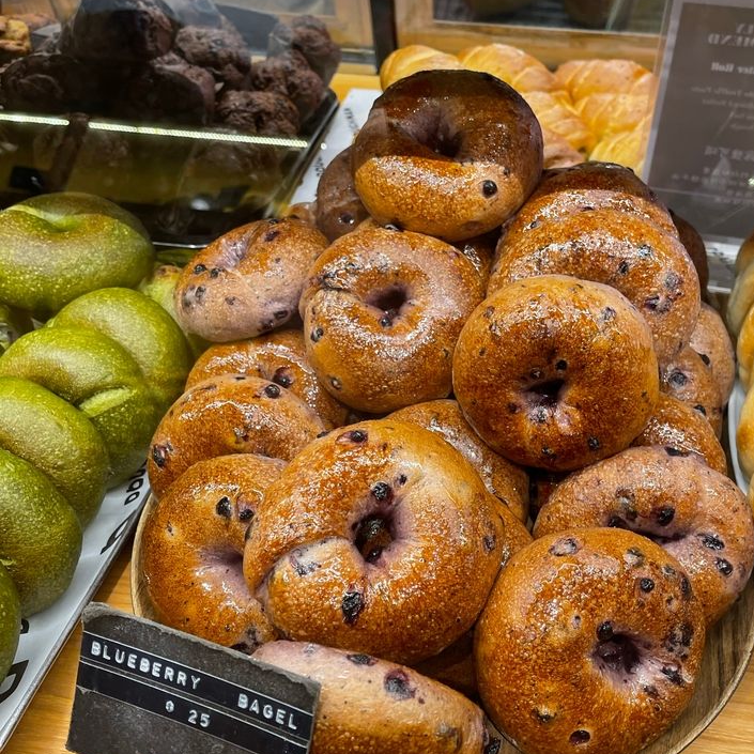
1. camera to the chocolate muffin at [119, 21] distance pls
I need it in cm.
61.8 centimeters or so.
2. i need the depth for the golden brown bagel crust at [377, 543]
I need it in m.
0.417 meters from the camera.
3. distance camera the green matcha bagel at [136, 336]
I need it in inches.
It's about 22.4 inches away.
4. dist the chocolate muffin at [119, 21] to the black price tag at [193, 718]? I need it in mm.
About 419 millimeters, straight-line.
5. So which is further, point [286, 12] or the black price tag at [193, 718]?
Point [286, 12] is farther.
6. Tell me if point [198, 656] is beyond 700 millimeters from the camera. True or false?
False.
